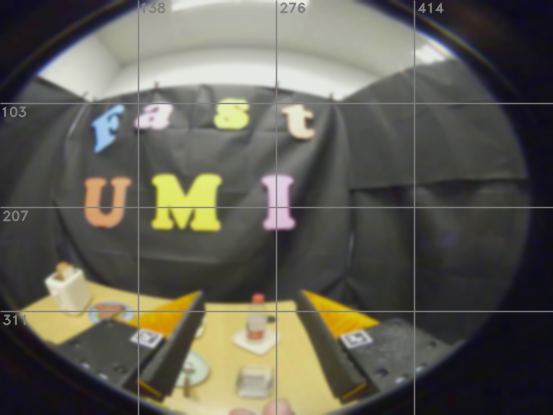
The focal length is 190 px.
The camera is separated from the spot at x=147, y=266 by 0.691 meters.
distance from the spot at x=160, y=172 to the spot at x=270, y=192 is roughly 0.546 meters
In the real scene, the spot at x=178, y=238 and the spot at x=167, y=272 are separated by 0.204 meters, point to point.
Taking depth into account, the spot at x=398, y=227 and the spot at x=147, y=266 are 1.190 meters apart.
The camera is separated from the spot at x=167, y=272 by 0.721 meters.
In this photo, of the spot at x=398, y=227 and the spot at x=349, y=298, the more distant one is the spot at x=349, y=298.
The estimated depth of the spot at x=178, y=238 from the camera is 0.751 meters.
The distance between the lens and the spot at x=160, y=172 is 0.739 meters.
